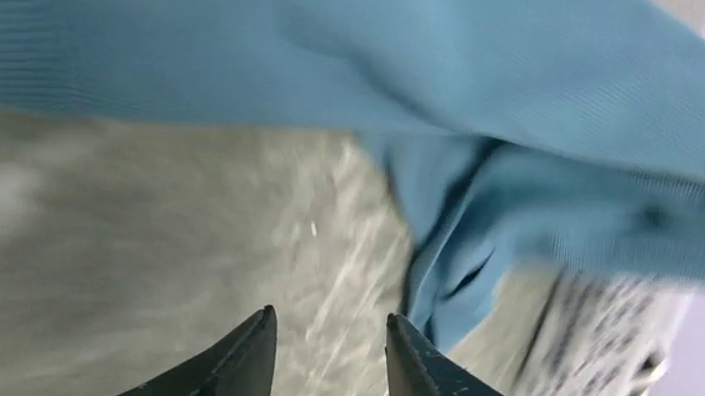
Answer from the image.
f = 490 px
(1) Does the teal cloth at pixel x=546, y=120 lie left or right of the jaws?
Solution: Right.
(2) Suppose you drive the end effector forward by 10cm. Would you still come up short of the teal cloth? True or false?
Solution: False.
